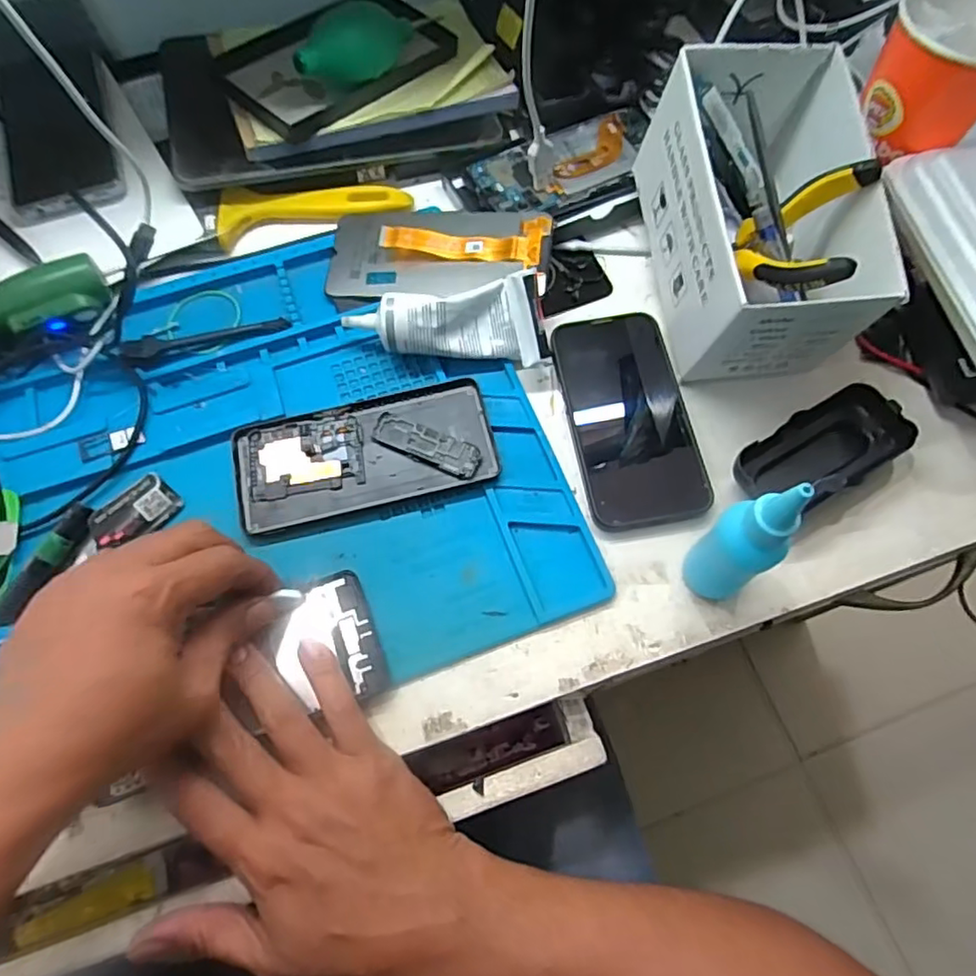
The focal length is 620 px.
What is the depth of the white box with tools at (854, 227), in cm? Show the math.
Edges: (765, 45), (765, 377)
Physical size across the line of sight ≈ 21.2 cm
Size in the image = 377 − 45 = 332 px
Depth = focal length × physical size / size in the image = 620 × 21.2 / 332 = 39.6 cm
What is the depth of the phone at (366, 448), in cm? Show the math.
Edges: (236, 488), (490, 425)
Physical size across the line of sight ≈ 16.6 cm
Size in the image = √((490 − 236)² + (488 − 425)²) = 262 px
Depth = focal length × physical size / size in the image = 620 × 16.6 / 262 = 39.3 cm
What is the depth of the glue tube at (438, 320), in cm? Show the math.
Edges: (342, 325), (536, 302)
Physical size across the line of sight ≈ 12.9 cm
Size in the image = √((536 − 342)² + (325 − 302)²) = 195 px
Depth = focal length × physical size / size in the image = 620 × 12.9 / 195 = 41.0 cm
